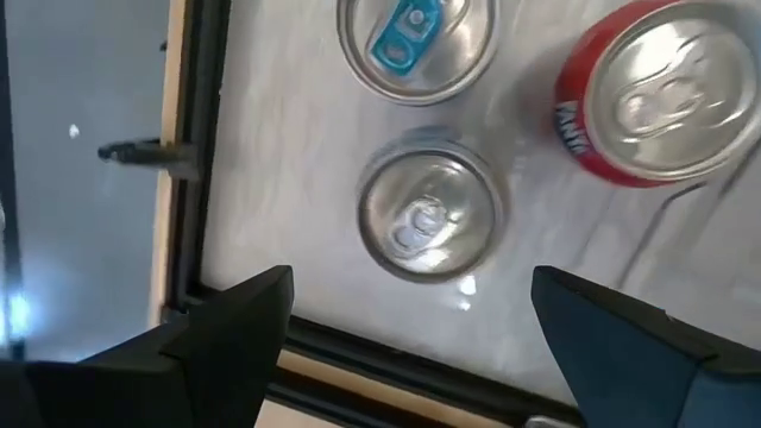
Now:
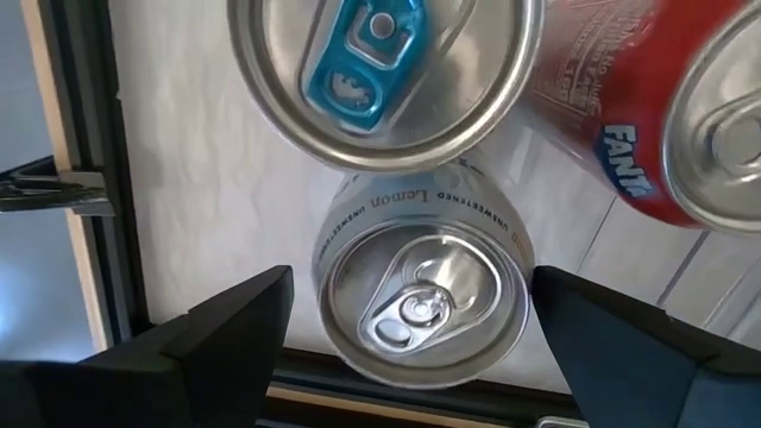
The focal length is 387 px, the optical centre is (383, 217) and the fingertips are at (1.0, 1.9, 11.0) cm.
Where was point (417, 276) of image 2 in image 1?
[426, 195]
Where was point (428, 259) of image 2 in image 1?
[434, 183]
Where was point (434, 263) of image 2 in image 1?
[438, 186]
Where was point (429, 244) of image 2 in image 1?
[436, 172]
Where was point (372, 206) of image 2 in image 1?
[401, 144]
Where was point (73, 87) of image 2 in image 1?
[192, 74]
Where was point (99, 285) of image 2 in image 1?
[170, 248]
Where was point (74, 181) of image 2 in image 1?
[174, 149]
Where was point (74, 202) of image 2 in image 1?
[170, 164]
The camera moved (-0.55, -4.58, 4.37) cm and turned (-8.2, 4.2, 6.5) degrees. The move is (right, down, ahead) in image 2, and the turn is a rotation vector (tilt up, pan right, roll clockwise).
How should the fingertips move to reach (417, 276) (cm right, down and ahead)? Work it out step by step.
In image 1: (426, 195)
Lens distortion: small
Corrected for the turn = (426, 195) rotated by (8.2, -4.2, -6.5) degrees = (392, 136)
Disparity in y = 136 - 276 = -140 px
Pixels from centre = 136 - 217 = -81 px
Depth = (focal length × move down - pixels from centre × move ahead) / disparity = (387 × (-4.58) - (-81) × 4.37) / (-140) = (-1772.46 - (-353.97)) / (-140) = -1418.49 / (-140) = 10.1 cm
Right of the camera = (x - centre x) × depth / focal length = (417 - 383) × 10.1 / 387 = 0.9 cm
Down from the camera = (y - centre y) × depth / focal length = (276 - 217) × 10.1 / 387 = 1.5 cm
From the fingertips = (right, down, depth) - fingertips = (0.9, 1.5, 10.1) - (1.0, 1.9, 11.0) = (-0.1, -0.4, -0.9) cm
If I closed now, would that point be between the fingertips? yes
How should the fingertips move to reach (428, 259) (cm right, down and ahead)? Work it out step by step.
In image 1: (434, 183)
Lens distortion: small
Corrected for the turn = (434, 183) rotated by (8.2, -4.2, -6.5) degrees = (399, 122)
Disparity in y = 122 - 259 = -137 px
Pixels from centre = 122 - 217 = -95 px
Depth = (focal length × move down - pixels from centre × move ahead) / disparity = (387 × (-4.58) - (-95) × 4.37) / (-137) = (-1772.46 - (-415.15)) / (-137) = -1357.31 / (-137) = 9.9 cm
Right of the camera = (x - centre x) × depth / focal length = (428 - 383) × 9.9 / 387 = 1.2 cm
Down from the camera = (y - centre y) × depth / focal length = (259 - 217) × 9.9 / 387 = 1.1 cm
From the fingertips = (right, down, depth) - fingertips = (1.2, 1.1, 9.9) - (1.0, 1.9, 11.0) = (0.2, -0.8, -1.1) cm
If I closed now, would that point be between the fingertips? maybe
